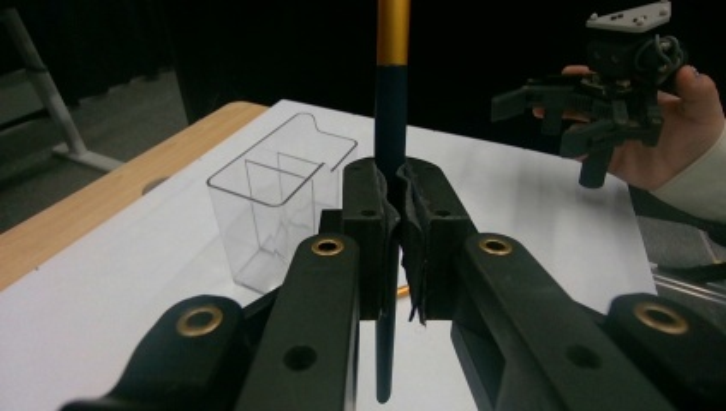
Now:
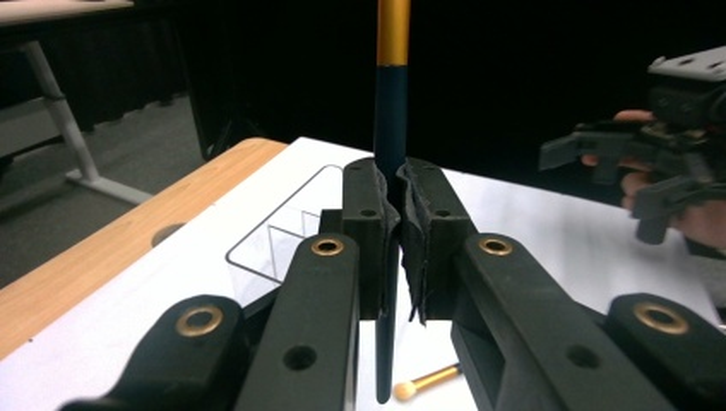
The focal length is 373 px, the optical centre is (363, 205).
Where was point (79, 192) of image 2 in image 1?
[67, 166]
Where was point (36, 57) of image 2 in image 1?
[15, 26]
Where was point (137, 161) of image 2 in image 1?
[125, 136]
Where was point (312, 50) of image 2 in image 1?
[296, 20]
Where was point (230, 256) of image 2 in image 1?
[208, 182]
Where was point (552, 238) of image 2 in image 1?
[507, 187]
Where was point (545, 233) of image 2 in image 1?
[501, 185]
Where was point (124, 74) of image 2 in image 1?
[107, 47]
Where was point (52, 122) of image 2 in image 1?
[35, 95]
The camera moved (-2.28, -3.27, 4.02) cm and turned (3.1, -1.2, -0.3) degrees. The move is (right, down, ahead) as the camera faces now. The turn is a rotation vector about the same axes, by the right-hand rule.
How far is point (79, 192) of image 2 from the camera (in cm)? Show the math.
Match in image 1: (67, 166)
Lens distortion: small
Corrected for the turn = (67, 166) rotated by (-3.1, 1.2, 0.3) degrees = (81, 185)
Shift in y = 185 - 192 = -7 px, too small to triangulate
Depth: about 155.5 cm
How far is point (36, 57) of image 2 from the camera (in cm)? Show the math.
Match in image 1: (15, 26)
Lens distortion: small
Corrected for the turn = (15, 26) rotated by (-3.1, 1.2, 0.3) degrees = (38, 52)
Shift in y = 52 - 57 = -5 px, too small to triangulate
Depth: about 124.7 cm
